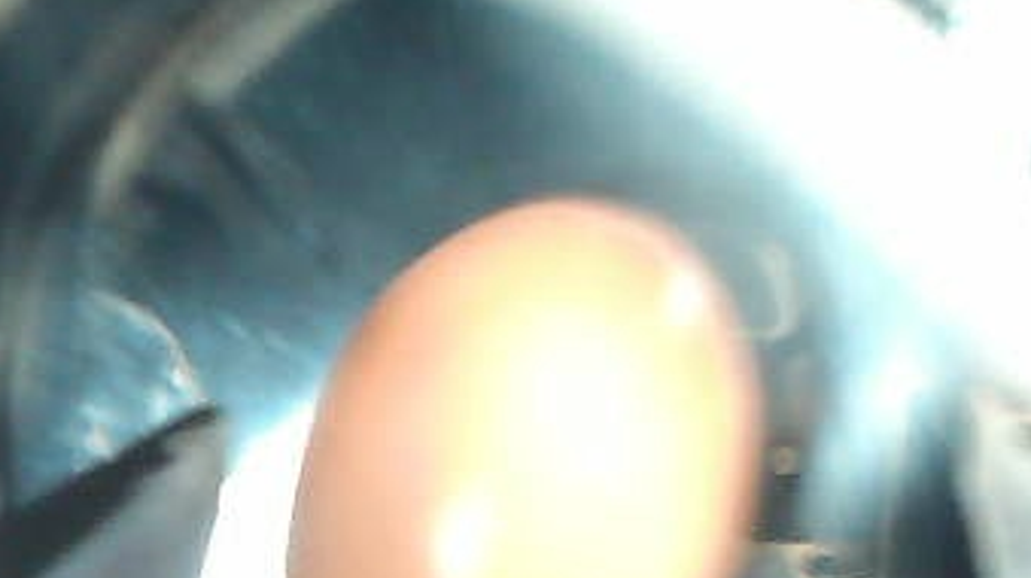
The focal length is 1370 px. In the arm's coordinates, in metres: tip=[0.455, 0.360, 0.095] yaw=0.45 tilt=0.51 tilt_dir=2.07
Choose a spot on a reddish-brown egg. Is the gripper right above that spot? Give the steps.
Reddish-brown egg: pixel (530, 500)
Going straight down, the gripper lands at: (628, 440)
Offset right in the image ≈ -0.008 m
Offset up in the image ≈ -0.005 m
Image right, in the arm's axes = (cos(yaw), sin(yaw)) = (cos(0.45), sin(0.45)) = (0.900, 0.435)
Image up, in the arm's axes = (-sin(yaw), cos(yaw)) = (-0.435, 0.900)
Move = offset right × image right + offset up × image up = -0.008 × (0.900, 0.435) + (-0.005) × (-0.435, 0.900) = (-0.005, -0.008) m
New position = tip + move = (0.455, 0.360) + (-0.005, -0.008) = (0.450, 0.352) m
Length of the move = √((-0.005)² + (-0.008)²) = 0.009 m
Lined up (within 0.02 m)? 0.009 < 0.02, so yes
